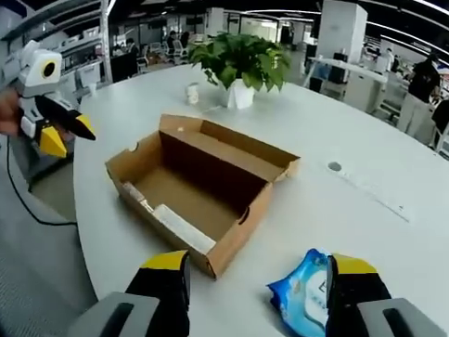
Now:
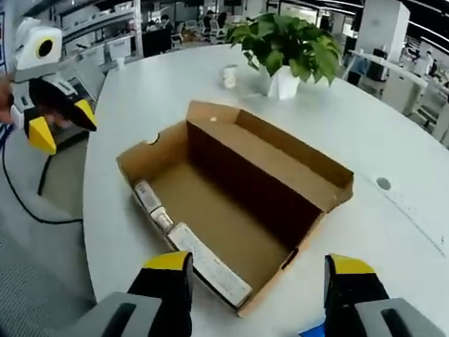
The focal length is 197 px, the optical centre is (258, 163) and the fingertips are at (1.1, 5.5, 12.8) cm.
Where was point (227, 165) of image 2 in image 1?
[195, 162]
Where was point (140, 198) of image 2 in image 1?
[129, 193]
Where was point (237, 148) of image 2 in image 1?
[200, 147]
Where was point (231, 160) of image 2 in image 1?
[199, 159]
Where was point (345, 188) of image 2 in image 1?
[288, 167]
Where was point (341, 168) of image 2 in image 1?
[287, 154]
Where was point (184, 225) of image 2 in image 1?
[164, 205]
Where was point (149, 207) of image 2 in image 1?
[137, 198]
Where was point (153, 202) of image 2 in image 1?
[139, 196]
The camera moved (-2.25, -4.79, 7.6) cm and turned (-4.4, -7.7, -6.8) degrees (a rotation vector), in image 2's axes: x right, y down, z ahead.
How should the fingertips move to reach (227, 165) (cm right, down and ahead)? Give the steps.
In image 1: (195, 162)
Lens distortion: small
With the camera's turn undone = (195, 162) rotated by (4.4, 7.7, 6.8) degrees = (224, 141)
Disparity in y = 141 - 165 = -24 px
Pixels from centre = 141 - 163 = -22 px
Depth = (focal length * move down - pixels from centre * move ahead) / disparity = (197 * (-4.79) - (-22) * 7.6) / (-24) = (-943.63 - (-167.2)) / (-24) = -776.43 / (-24) = 32.4 cm
Right of the camera = (x - centre x) * depth / focal length = (227 - 258) * 32.4 / 197 = -5.1 cm
Down from the camera = (y - centre y) * depth / focal length = (165 - 163) * 32.4 / 197 = 0.3 cm
Offset = (right, down, depth) - fingertips = (-5.1, 0.3, 32.4) - (1.1, 5.5, 12.8) = (-6.2, -5.2, 19.6) cm
If I closed now, would that point be between the fingertips? no
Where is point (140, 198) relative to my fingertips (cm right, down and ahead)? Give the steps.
In image 1: (129, 193)
Lens distortion: significant, but it mostly cancels in the depth
With the camera's turn undone = (129, 193) rotated by (4.4, 7.7, 6.8) degrees = (163, 163)
Disparity in y = 163 - 198 = -35 px
Pixels from centre = 163 - 163 = 0 px
Depth = (focal length * move down - pixels from centre * move ahead) / disparity = (197 * (-4.79) - 0 * 7.6) / (-35) = (-943.63 - 0) / (-35) = -943.63 / (-35) = 27.0 cm
Right of the camera: about -18.8 cm
Down from the camera: about 5.5 cm
Offset = (right, down, depth) - fingertips = (-18.8, 5.5, 27.0) - (1.1, 5.5, 12.8) = (-19.9, 0.0, 14.2) cm
If I closed now, would that point be between the fingertips? no
